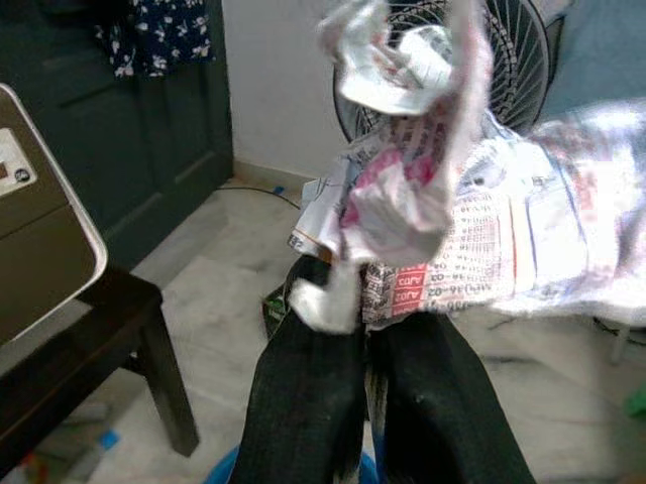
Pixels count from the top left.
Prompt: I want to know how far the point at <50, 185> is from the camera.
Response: Estimated at 38.3 cm.

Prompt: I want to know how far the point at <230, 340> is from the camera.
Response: Estimated at 98.2 cm.

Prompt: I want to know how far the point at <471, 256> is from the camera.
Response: Estimated at 6.6 cm.

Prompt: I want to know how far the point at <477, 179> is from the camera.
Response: Estimated at 6.9 cm.

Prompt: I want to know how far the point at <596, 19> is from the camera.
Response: Estimated at 91.3 cm.

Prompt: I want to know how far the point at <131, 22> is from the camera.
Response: Estimated at 86.8 cm.

